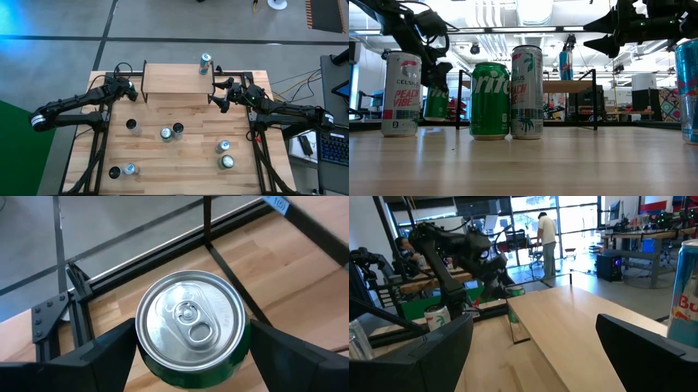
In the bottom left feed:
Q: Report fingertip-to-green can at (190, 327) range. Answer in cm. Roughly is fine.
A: 2cm
